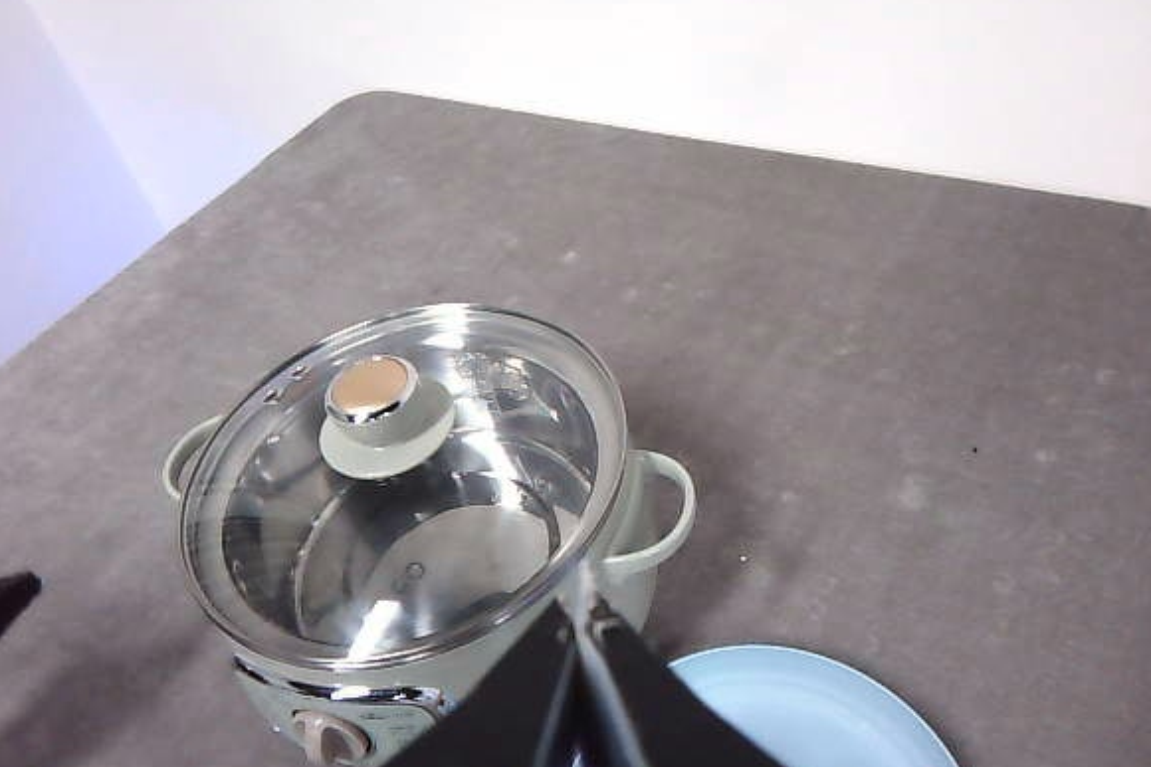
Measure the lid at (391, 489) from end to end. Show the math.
Physical span ≈ 23.6 cm
Endpoints: (184, 559), (622, 413)
Span in the image = √((622 − 184)² + (559 − 413)²) = 462 px
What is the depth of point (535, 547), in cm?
55.6
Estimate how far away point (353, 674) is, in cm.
39.7
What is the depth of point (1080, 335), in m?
0.622
